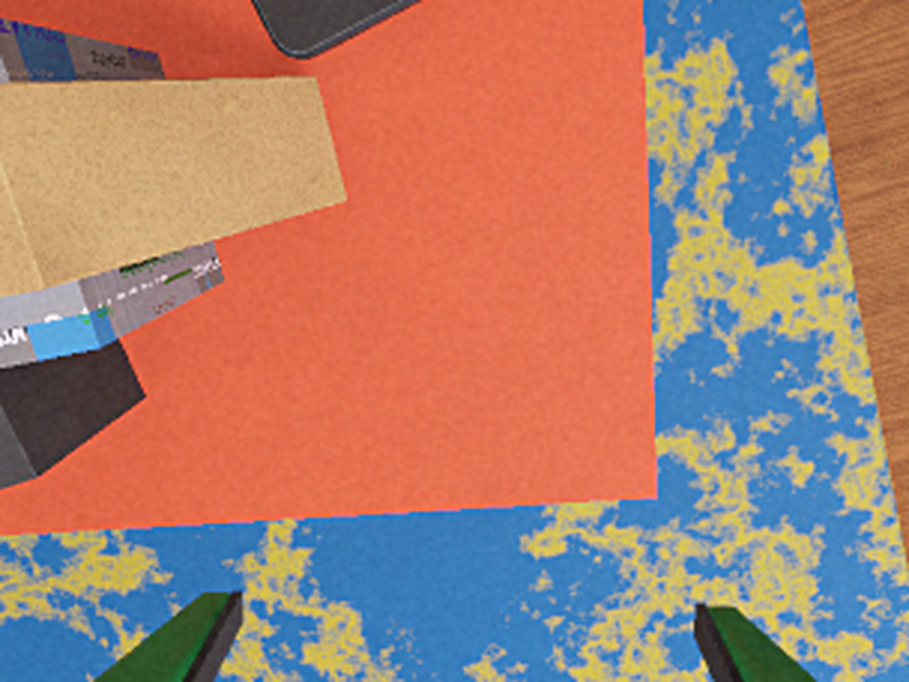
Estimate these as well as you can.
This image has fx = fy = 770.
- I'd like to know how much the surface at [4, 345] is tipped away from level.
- Around 0 deg.
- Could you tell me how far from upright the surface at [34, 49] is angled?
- Around 0 deg.
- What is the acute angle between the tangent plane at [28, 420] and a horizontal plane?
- Around 89 deg.
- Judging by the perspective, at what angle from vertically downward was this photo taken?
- Around 16 deg.
